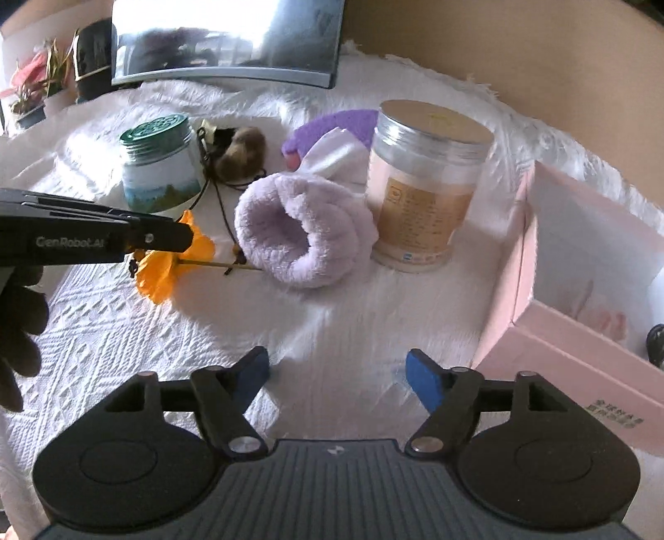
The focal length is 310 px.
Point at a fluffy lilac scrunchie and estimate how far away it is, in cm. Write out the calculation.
Pixel: (291, 235)
Opposite edges: (281, 280), (326, 179)
Size in the image = √((326 − 281)² + (280 − 179)²) = 111 px
Physical size ≈ 6.2 cm
Distance = focal length × physical size ÷ size in the image = 310 × 6.2 ÷ 111 = 17.3 cm
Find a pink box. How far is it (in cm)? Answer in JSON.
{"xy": [572, 244], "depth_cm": 24.7}
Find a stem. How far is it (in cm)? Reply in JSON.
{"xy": [183, 261], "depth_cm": 17.9}
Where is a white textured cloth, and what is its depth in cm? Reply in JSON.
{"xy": [337, 344], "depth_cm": 16.0}
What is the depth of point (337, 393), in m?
0.143
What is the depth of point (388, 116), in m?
0.152
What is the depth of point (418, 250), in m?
0.190
